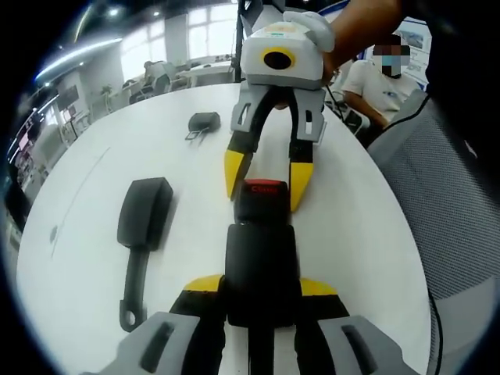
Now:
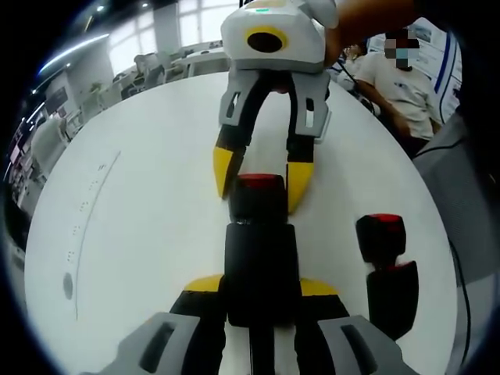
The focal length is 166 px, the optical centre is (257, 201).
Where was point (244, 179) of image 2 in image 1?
moved
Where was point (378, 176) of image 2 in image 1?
hidden
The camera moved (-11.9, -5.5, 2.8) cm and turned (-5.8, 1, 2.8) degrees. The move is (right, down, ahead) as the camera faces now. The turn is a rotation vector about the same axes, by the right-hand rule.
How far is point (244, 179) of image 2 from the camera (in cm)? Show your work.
In image 1: it moved, so can't triangulate
Depth ≈ 14.4 cm
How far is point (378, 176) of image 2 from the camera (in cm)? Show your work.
In image 1: hidden, so can't triangulate
Depth ≈ 19.0 cm
